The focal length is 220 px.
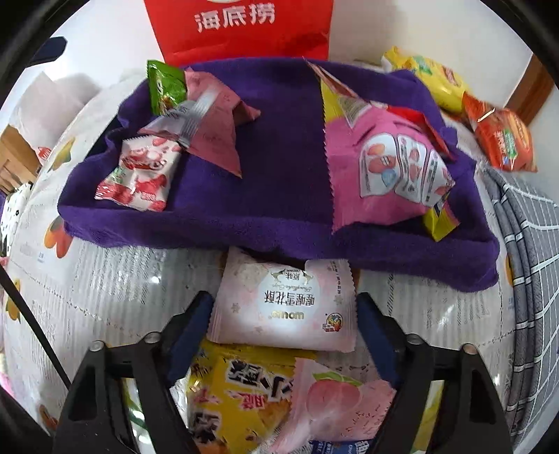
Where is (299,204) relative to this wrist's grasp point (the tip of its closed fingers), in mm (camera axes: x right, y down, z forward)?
(9, -58, 7)

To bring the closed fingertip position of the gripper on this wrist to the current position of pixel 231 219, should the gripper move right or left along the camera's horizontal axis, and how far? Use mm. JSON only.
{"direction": "left", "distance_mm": 25}

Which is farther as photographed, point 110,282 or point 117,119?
point 117,119

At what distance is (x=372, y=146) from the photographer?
7.8 centimetres

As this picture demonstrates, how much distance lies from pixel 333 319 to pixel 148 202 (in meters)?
0.14

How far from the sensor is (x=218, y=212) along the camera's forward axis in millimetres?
132

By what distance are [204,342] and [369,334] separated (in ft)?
0.26

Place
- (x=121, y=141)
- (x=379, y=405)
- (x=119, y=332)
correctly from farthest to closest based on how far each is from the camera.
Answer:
(x=121, y=141), (x=119, y=332), (x=379, y=405)

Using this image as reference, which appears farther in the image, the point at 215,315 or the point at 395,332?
the point at 215,315

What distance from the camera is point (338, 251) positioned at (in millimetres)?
99

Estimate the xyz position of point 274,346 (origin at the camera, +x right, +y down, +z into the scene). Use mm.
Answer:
(-4, 51, 93)

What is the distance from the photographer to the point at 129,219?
0.328 ft

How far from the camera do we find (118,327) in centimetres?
10.6

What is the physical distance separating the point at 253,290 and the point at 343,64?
239mm

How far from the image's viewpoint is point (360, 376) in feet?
0.33

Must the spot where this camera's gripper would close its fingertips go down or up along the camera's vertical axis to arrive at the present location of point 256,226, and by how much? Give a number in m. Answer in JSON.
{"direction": "up", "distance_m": 0.042}

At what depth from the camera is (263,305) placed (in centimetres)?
9.6

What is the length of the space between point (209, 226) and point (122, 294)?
9.2cm

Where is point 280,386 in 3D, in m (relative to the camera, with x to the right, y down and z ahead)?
(-0.002, 0.065, 0.079)

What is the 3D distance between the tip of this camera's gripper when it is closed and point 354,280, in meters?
0.04

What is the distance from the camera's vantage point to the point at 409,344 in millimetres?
67

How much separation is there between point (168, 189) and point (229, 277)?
0.08 m

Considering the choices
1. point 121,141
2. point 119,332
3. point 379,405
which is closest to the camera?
point 379,405

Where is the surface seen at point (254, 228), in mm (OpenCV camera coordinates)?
(-13, -4, 95)

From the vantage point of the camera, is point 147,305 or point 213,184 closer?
point 147,305

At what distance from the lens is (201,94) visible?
10.9 cm

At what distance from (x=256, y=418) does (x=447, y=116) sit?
373 mm
